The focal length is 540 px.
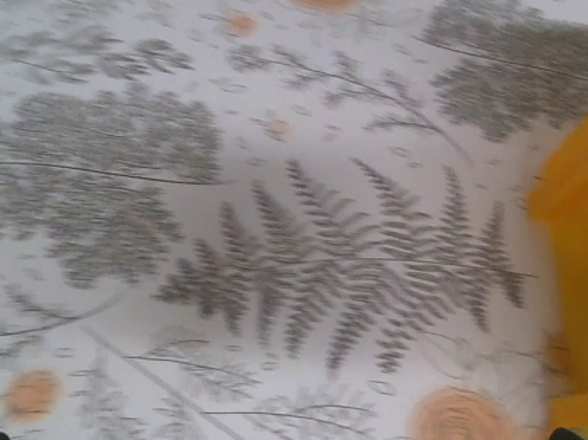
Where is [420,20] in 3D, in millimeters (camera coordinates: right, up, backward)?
(66, 104, -292)

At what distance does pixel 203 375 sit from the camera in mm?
219

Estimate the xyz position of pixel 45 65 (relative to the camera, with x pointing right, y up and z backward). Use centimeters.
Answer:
(-12.9, 8.0, -27.9)

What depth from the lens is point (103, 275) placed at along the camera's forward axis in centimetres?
23.5

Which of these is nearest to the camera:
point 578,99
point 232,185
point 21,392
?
point 21,392

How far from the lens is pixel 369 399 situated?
0.216 metres

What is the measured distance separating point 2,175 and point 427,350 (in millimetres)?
211

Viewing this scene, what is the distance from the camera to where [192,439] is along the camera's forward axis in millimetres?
208

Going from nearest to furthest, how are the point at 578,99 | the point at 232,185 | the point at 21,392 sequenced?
the point at 21,392 → the point at 232,185 → the point at 578,99

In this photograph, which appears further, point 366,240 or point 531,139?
point 531,139

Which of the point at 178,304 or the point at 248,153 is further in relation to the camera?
the point at 248,153

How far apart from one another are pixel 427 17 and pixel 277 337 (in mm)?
186

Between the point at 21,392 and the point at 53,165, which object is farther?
the point at 53,165

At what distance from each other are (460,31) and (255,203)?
0.469ft

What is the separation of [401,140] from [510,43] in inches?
3.26

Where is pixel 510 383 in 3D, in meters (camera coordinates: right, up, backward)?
(0.088, -0.067, -0.219)

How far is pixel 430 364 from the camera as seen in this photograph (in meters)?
0.222

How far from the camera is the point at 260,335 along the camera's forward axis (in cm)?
22.6

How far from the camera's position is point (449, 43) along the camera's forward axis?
28.6 centimetres

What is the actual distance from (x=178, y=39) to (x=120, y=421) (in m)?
0.191

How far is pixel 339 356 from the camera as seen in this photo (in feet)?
0.731

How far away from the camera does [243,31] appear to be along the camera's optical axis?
0.289 metres

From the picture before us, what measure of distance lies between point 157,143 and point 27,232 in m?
0.073
